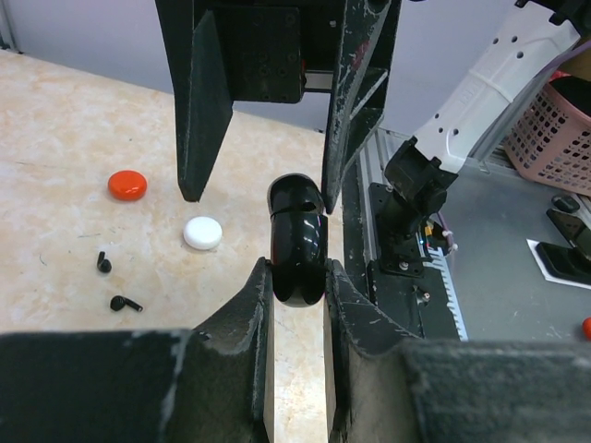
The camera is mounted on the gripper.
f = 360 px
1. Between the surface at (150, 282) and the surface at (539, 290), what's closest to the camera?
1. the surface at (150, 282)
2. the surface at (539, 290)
1
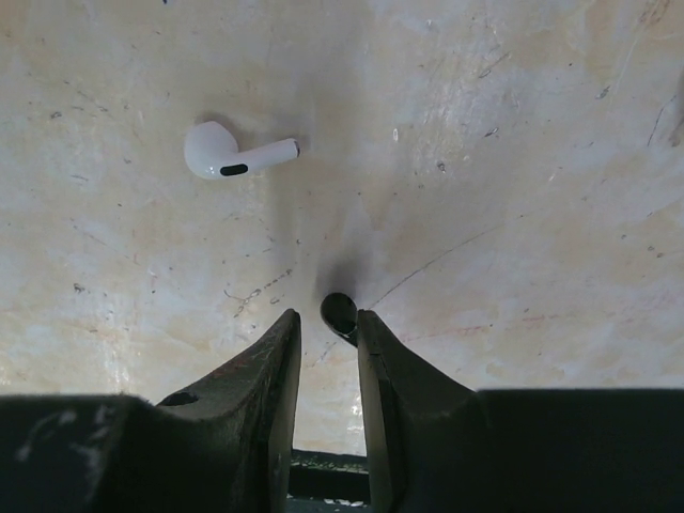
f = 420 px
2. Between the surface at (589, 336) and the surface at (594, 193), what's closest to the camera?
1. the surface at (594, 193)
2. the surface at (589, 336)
1
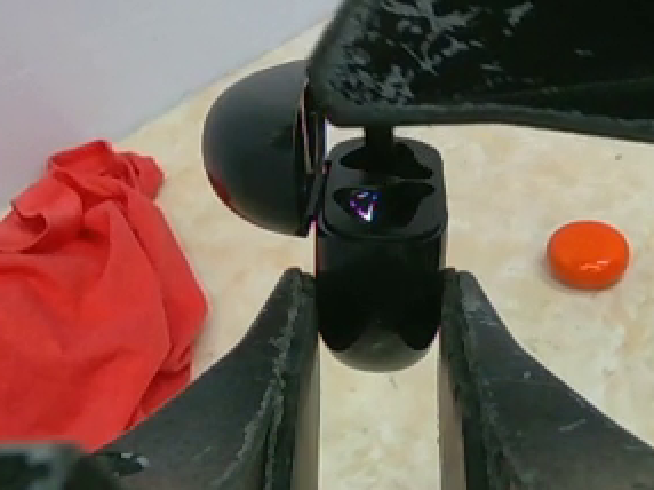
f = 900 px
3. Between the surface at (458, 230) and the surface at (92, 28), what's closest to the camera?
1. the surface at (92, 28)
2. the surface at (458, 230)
2
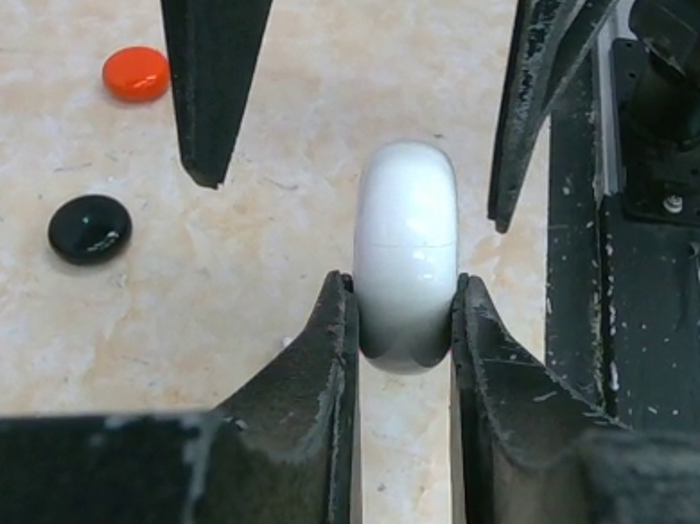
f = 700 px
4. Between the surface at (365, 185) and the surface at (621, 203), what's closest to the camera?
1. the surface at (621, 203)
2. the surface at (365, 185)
2
